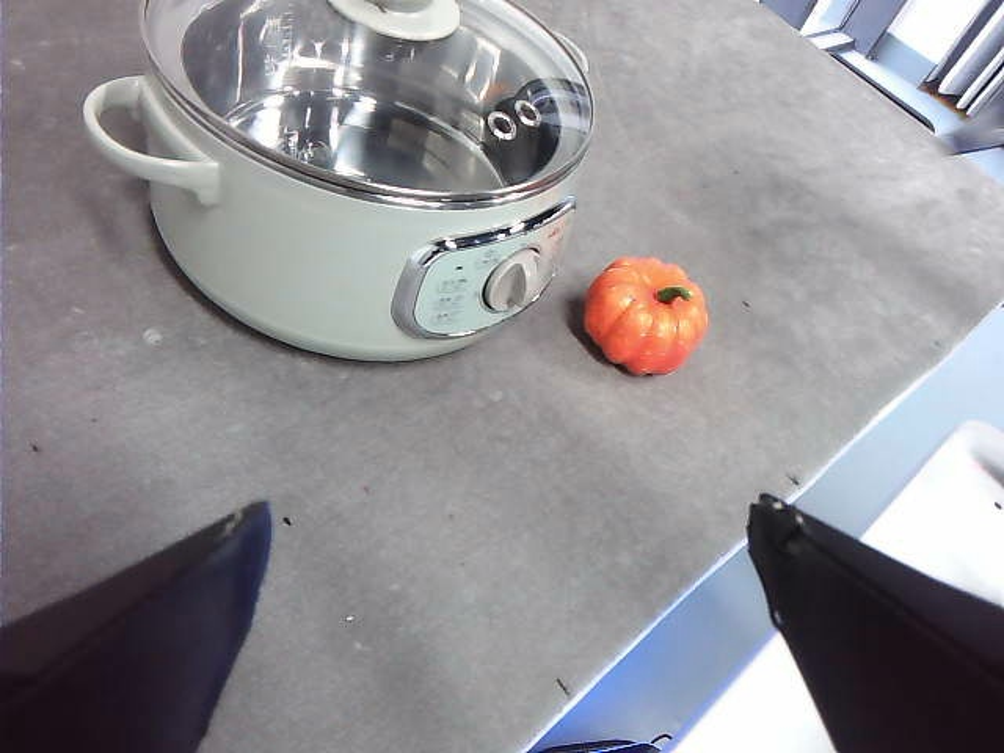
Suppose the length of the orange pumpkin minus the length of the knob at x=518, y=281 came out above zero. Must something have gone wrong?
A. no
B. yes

A. no

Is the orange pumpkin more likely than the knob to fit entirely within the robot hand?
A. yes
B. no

B. no

